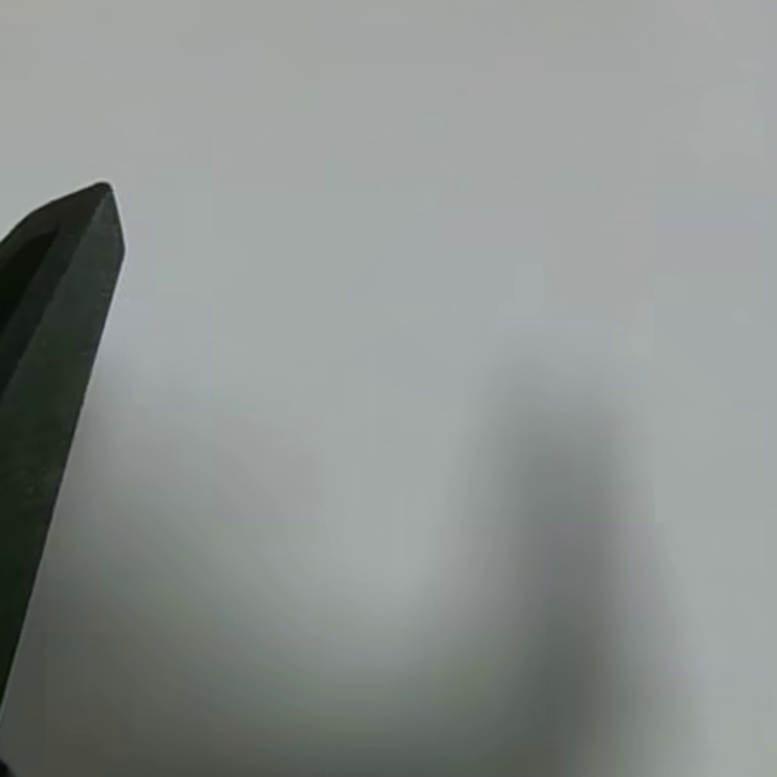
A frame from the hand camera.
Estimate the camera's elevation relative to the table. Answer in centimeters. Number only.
19.7
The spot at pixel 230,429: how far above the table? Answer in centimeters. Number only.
0.0
